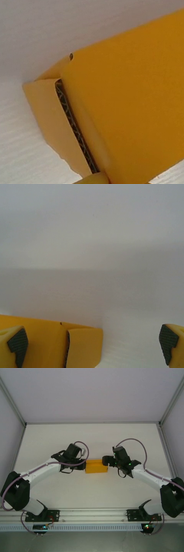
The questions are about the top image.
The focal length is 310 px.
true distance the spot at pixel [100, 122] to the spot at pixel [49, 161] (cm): 11.8
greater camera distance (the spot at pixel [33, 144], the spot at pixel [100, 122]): spot at pixel [33, 144]
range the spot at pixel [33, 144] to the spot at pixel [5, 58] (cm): 5.4
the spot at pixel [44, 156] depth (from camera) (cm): 18.8
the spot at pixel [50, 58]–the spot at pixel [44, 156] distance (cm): 5.9
